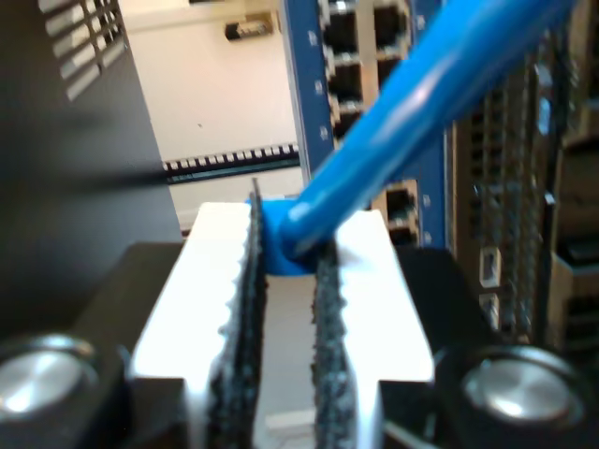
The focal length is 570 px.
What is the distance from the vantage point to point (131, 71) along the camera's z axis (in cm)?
54.4

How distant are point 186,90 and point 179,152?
0.267 m

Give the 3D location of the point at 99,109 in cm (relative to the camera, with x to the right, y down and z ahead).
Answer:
(-16.2, -8.8, 44.9)

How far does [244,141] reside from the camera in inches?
91.43

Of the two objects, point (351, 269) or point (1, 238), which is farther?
point (1, 238)

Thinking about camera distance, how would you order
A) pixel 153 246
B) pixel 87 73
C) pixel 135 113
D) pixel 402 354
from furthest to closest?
pixel 135 113 > pixel 87 73 > pixel 153 246 > pixel 402 354

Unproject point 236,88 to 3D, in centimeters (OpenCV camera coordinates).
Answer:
(-27.4, -52.7, 224.1)

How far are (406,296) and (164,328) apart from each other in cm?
3.3

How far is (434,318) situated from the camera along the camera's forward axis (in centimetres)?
7.7

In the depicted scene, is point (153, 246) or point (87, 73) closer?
point (153, 246)

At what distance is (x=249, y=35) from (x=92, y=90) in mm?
1846

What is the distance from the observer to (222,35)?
216.7cm

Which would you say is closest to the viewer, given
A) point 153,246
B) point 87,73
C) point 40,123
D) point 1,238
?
point 153,246

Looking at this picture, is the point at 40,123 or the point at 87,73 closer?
the point at 40,123

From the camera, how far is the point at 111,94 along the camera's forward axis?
481 mm

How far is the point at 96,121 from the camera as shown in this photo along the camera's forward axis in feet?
1.450

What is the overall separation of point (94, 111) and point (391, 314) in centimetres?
41.3

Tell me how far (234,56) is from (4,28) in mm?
1966

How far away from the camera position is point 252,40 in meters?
2.183

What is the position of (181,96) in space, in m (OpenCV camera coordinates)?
(-0.494, -0.496, 2.257)

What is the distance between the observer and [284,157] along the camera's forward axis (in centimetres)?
81.3

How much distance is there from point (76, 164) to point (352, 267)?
352mm

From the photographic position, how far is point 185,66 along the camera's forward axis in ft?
7.232
